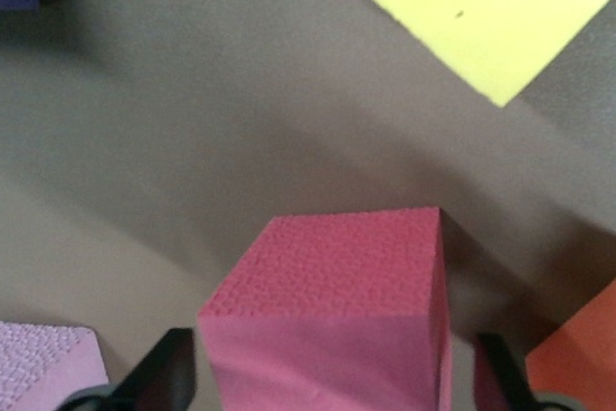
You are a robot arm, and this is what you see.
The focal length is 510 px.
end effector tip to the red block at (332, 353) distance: 4.6 centimeters
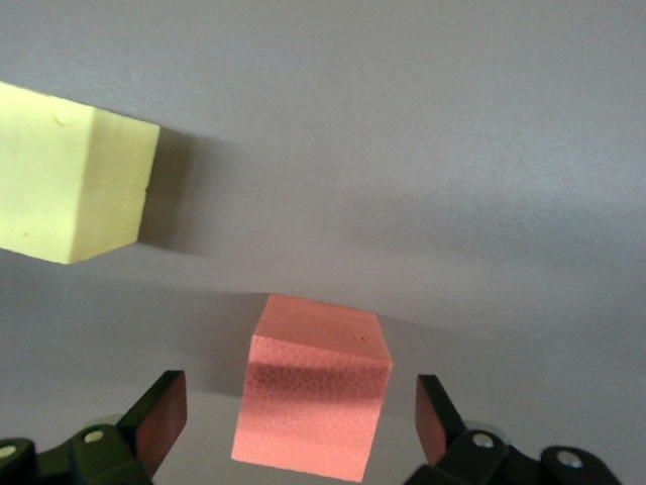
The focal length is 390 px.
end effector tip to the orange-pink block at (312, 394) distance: 0.5 centimeters
